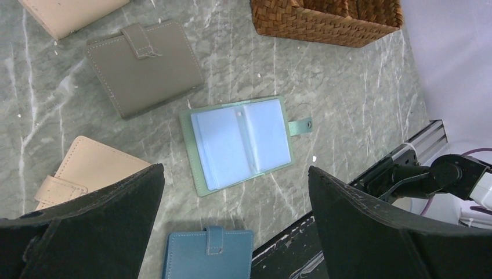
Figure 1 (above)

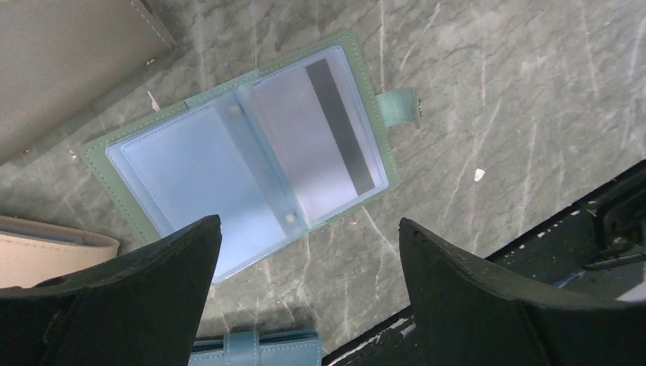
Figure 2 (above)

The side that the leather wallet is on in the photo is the left.
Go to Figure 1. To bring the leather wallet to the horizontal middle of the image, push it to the right.
